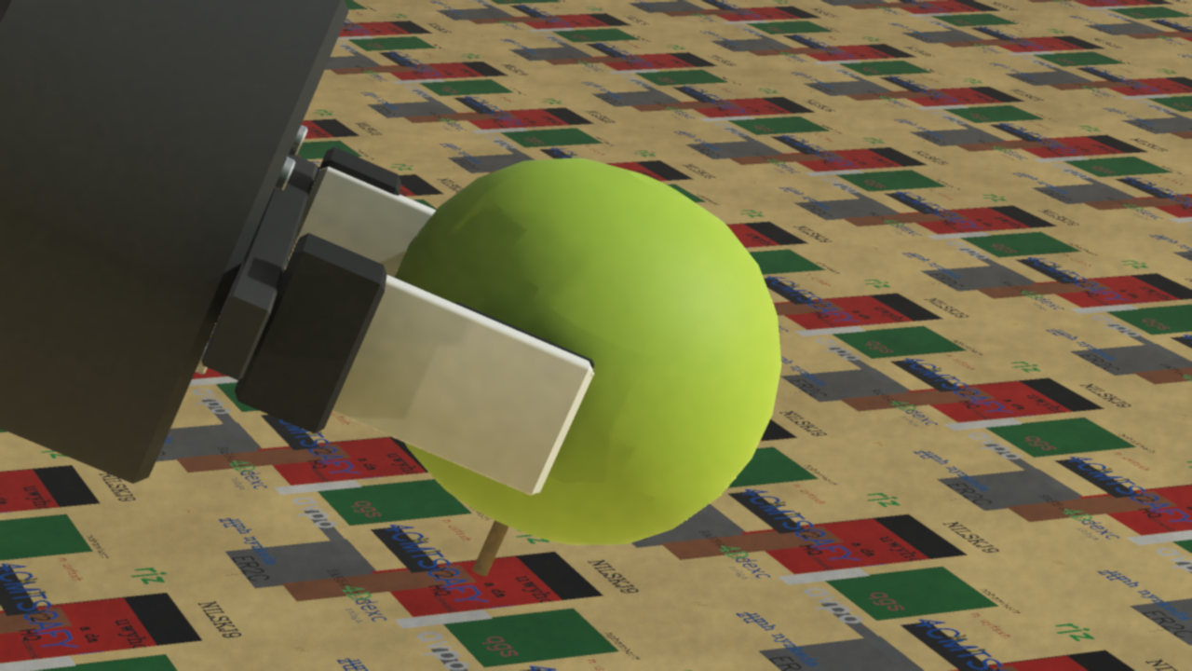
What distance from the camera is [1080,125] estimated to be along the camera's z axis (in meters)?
2.17

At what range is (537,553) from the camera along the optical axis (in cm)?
131.2

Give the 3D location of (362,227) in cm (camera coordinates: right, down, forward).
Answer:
(-3.8, -1.8, 51.8)

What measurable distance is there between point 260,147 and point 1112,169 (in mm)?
1648

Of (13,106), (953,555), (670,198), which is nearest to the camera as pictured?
(13,106)

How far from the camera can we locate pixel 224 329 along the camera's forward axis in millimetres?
422

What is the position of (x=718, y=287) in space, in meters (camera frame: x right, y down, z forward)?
(0.018, -0.007, 0.469)

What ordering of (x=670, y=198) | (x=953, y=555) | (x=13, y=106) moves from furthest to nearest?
(x=953, y=555)
(x=670, y=198)
(x=13, y=106)

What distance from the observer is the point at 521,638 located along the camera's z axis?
1.22 metres

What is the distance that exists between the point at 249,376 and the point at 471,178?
1.52m

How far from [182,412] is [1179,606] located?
0.48 metres

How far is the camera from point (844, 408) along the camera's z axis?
59.91 inches

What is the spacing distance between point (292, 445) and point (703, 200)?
543mm

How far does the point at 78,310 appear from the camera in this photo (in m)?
0.45

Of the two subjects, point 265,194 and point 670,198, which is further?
point 670,198

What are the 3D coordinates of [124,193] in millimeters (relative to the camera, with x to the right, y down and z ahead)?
(-66, -20, 442)

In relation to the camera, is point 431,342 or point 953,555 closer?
point 431,342

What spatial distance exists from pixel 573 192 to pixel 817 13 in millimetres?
2110

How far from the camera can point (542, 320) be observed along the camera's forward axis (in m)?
0.46

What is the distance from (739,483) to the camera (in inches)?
55.44

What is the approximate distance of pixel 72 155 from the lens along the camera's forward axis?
0.44 metres

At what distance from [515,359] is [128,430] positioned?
0.06 meters

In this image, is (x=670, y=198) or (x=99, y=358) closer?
(x=99, y=358)
